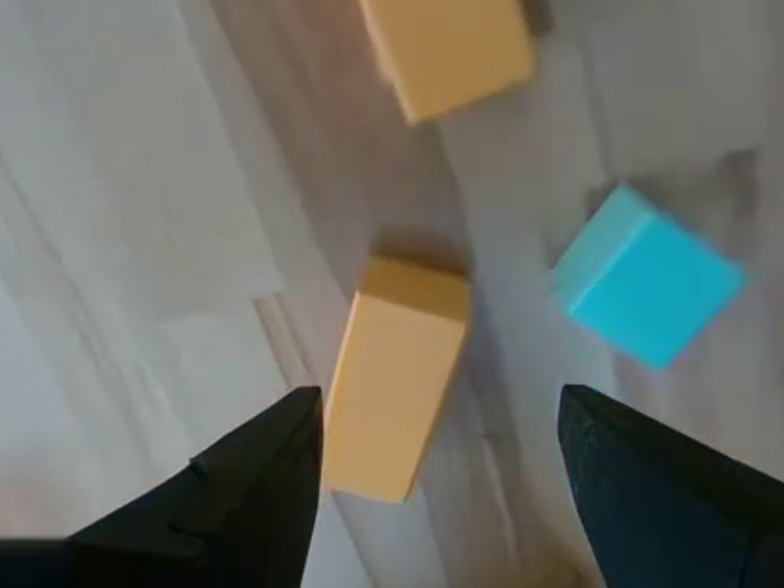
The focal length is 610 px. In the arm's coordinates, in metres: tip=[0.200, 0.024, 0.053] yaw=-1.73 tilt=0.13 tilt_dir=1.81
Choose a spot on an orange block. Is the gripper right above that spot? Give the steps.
Orange block: at (409, 316)
Where the gripper would land: (456, 328)
Offset right in the image ~ -0.012 m
Offset up in the image ~ 0.003 m
Image right, in the arm's axes = (cos(yaw), sin(yaw)) = (cos(-1.73), sin(-1.73)) = (-0.159, -0.987)
Image up, in the arm's axes = (-sin(yaw), cos(yaw)) = (0.987, -0.159)
Move = offset right * image right + offset up * image up = -0.012 * (-0.159, -0.987) + 0.003 * (0.987, -0.159) = (0.005, 0.011) m
Goal = tip + move = (0.200, 0.024) + (0.005, 0.011) = (0.205, 0.035) m
Distance to move = sqrt(0.005**2 + 0.011**2) = 0.012 m
Lined up (within 0.02 m)? 0.012 < 0.02, so yes
